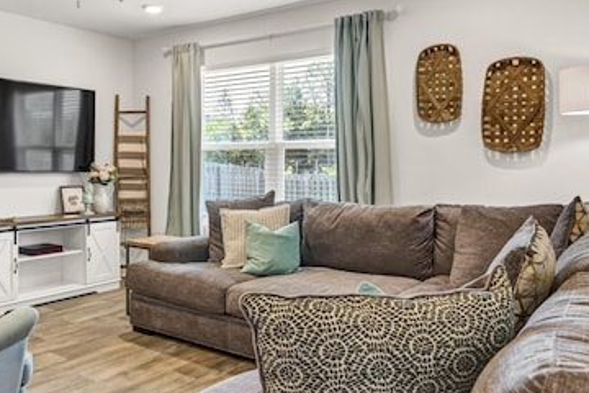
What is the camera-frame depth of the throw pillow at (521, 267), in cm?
145.3
